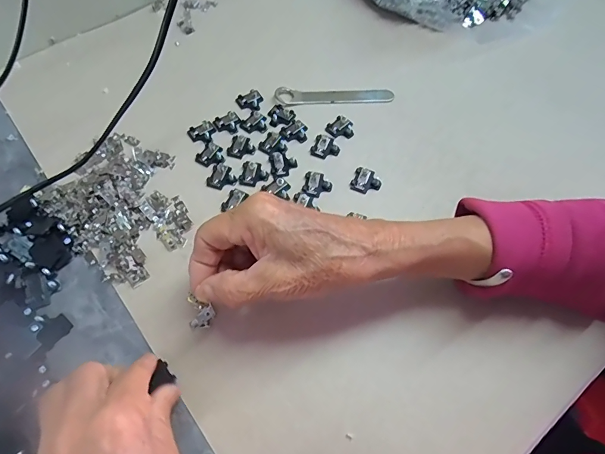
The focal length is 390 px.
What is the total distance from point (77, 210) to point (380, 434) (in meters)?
0.281

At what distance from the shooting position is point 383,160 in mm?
362

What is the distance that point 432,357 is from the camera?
11.00 inches

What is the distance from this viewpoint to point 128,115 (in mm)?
369

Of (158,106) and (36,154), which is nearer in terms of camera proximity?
(36,154)

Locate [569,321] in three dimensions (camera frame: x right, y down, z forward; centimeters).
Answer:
(19.1, 6.8, 29.5)

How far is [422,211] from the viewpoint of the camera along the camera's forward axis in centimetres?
34.3

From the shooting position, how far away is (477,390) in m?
0.275

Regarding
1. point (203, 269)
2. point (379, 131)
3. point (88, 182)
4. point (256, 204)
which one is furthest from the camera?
point (379, 131)

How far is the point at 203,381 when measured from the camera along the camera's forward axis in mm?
257

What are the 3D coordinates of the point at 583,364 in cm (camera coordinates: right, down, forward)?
(19.5, 9.6, 28.7)

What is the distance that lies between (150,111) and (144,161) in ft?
0.222

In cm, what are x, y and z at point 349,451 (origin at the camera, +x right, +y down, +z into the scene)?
(2.9, 13.9, 24.6)

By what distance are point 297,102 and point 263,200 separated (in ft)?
0.647

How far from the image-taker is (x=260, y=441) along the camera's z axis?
24.3 cm

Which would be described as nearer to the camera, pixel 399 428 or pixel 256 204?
pixel 256 204

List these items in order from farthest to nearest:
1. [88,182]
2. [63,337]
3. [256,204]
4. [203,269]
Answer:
1. [88,182]
2. [63,337]
3. [203,269]
4. [256,204]

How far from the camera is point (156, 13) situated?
445mm

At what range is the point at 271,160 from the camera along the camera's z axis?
0.349 meters

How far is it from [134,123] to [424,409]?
340mm

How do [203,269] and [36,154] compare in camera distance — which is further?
[36,154]

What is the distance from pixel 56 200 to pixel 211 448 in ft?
0.755

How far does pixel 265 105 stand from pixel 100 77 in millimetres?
175
